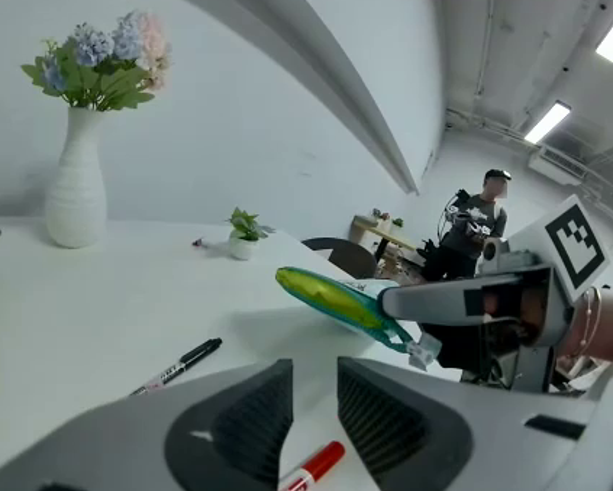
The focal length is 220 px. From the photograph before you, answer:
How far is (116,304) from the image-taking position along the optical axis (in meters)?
0.194

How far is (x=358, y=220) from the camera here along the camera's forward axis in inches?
77.78

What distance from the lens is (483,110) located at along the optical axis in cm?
263.8

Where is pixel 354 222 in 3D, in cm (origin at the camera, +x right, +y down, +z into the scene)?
(43.9, -21.6, 199.0)

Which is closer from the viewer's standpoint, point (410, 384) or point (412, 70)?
point (410, 384)

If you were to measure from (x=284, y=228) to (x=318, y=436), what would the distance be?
1.064m

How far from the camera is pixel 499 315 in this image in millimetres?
123

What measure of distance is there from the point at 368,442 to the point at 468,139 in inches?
198.74

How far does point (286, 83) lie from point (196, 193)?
54.0cm

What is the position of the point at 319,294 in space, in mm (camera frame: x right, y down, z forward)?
(11, 42, 183)

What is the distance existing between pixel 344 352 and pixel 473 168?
4698 mm

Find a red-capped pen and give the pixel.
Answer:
(315, 467)

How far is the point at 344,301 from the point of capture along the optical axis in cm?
17.6

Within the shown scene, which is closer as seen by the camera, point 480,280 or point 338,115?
point 480,280

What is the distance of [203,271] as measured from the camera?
327 millimetres

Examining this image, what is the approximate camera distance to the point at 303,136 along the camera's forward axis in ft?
3.183

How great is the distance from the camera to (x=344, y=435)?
0.150 m

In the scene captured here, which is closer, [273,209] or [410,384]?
[410,384]
